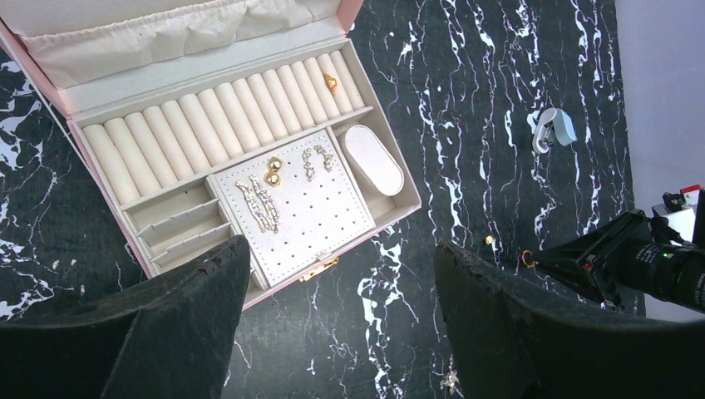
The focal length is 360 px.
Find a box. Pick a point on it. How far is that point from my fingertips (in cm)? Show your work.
Where the fingertips would meet: pixel (340, 245), depth ~ 14.9 cm
Box: pixel (99, 85), depth ~ 23.9 cm
Forward = object depth - fingertip depth = 23.9 - 14.9 = 9.0 cm
Right of the fingertips ~ -16.3 cm
Down from the fingertips ~ -9.7 cm
Distance = sqrt(forward**2 + right**2 + down**2) = sqrt(9.0**2 + (-16.3)**2 + (-9.7)**2) = 21.0 cm
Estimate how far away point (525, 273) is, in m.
0.50
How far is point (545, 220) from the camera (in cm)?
52.4
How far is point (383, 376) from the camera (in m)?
0.40
